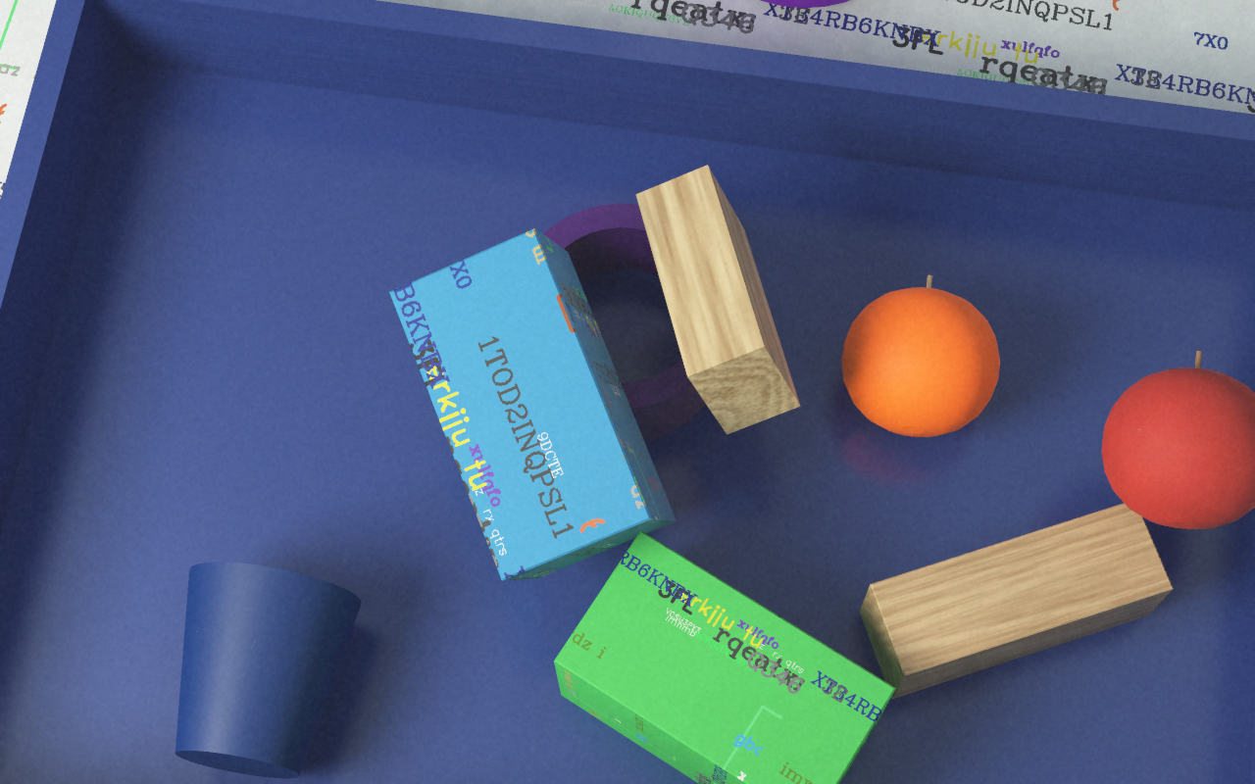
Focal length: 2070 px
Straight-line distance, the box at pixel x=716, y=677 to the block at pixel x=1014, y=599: 136mm.
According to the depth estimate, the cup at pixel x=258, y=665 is 863mm from the camera.
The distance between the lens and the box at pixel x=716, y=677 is 855mm.
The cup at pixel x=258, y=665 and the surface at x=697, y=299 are 238mm apart.
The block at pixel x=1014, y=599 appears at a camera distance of 887mm.
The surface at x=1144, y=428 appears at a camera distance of 856mm.
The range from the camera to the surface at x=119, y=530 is 955mm.
